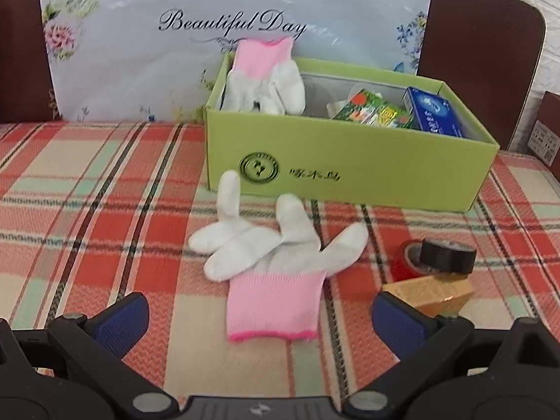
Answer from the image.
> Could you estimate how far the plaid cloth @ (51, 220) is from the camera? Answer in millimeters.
~302 mm.
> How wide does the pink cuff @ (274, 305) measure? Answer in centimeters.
~6.4 cm.
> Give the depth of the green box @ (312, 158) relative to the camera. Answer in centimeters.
~32.1 cm.
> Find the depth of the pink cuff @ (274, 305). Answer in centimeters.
~25.1 cm.
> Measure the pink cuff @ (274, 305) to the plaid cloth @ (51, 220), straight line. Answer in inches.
~8.5 in.
